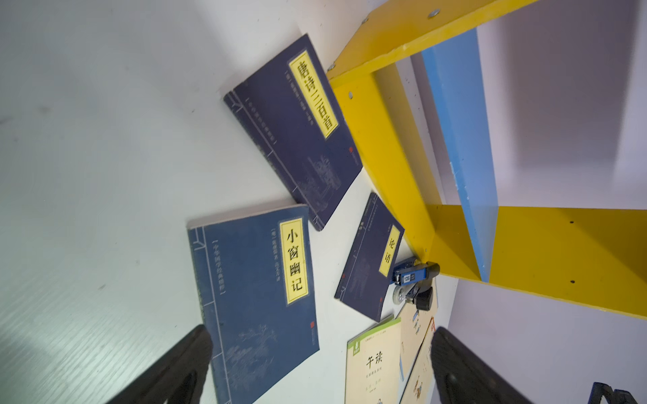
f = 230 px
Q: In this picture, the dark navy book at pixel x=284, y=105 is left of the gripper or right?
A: left
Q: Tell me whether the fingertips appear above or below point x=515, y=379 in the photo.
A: above
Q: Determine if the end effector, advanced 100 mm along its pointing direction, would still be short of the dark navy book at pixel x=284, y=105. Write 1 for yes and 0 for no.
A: 1
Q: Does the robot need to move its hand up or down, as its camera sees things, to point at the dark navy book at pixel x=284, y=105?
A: up
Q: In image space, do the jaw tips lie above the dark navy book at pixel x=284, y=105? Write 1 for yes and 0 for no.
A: 0
